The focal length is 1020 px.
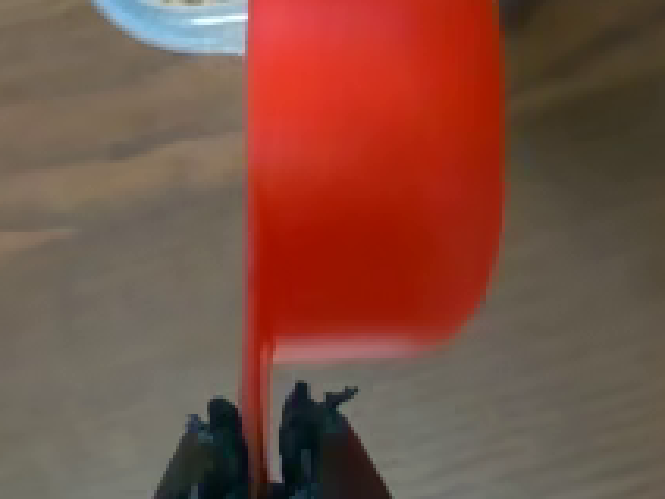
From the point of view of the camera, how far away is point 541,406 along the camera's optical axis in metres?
0.30

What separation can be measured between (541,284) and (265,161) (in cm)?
22.3

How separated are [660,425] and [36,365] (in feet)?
0.61

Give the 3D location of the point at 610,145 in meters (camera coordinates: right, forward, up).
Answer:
(0.082, 0.313, 0.032)

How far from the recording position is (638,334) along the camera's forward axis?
303 mm

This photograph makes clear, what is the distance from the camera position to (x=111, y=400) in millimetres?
318

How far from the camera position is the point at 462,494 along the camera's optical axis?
30.3 centimetres

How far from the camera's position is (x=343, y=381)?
311 mm

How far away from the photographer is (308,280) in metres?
0.10

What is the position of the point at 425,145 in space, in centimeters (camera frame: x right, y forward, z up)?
(0.9, 9.8, 1.0)

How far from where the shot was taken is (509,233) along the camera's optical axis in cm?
31.2

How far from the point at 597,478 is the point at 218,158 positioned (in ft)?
0.48

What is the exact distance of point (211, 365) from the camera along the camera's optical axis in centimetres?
31.6

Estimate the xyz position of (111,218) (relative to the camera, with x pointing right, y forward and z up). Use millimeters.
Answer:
(-72, 327, 10)

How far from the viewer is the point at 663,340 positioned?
302 mm

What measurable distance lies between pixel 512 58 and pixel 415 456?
12.4 cm

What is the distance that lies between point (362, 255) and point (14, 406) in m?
0.25

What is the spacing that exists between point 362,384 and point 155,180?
0.302 ft
